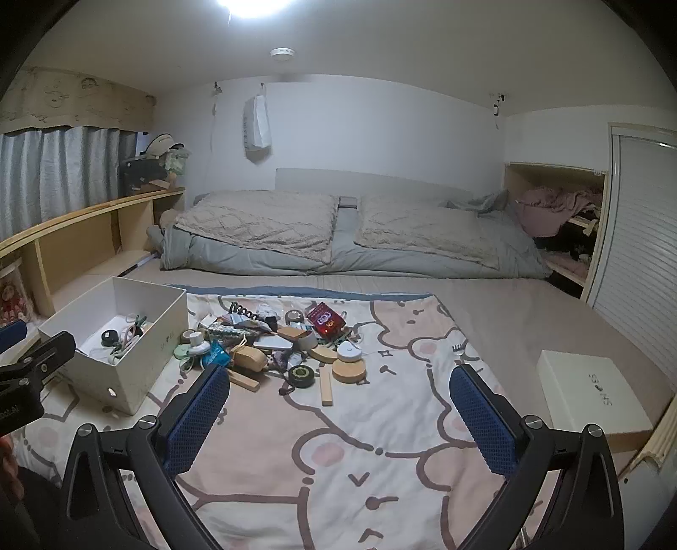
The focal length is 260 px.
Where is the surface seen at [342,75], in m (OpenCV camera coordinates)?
(0.005, -1.175, 1.062)

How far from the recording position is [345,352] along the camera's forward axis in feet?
1.705

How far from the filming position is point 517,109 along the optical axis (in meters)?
0.997

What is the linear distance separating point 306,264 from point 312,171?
603 millimetres

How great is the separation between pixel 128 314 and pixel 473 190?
70.05 inches

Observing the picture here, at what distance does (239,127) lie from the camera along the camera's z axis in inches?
45.13

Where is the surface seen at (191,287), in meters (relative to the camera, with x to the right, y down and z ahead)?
(-0.509, -0.013, 0.784)

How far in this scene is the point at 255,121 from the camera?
1.057 m

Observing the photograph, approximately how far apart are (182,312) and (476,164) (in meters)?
1.659

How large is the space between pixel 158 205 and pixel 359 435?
4.523 feet

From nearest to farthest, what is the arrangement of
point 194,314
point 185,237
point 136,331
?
point 136,331
point 194,314
point 185,237

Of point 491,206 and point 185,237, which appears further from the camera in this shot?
point 491,206

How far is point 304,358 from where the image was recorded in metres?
0.532

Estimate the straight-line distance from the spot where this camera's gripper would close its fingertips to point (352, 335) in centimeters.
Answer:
46.7

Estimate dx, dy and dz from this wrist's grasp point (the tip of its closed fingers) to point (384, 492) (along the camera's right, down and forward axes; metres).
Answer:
(0.055, 0.226, 0.133)

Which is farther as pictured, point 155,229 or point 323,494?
point 155,229

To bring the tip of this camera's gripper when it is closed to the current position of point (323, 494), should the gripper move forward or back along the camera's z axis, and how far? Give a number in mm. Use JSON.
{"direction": "forward", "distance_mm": 129}

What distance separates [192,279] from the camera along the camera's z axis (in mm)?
881

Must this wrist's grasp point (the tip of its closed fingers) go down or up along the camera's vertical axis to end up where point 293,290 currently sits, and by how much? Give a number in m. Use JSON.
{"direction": "up", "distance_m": 0.039}

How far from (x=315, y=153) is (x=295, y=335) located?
1094 millimetres

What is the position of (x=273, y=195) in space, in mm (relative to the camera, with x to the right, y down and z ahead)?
(-335, -475, 1205)

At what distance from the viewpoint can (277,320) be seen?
2.074 ft

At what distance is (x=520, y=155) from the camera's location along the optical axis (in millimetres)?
1136

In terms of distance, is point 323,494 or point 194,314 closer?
point 323,494

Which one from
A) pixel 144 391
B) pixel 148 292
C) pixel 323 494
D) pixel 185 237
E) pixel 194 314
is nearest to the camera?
pixel 323 494

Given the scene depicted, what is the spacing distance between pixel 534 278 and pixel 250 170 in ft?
5.265

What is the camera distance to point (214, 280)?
2.932 ft
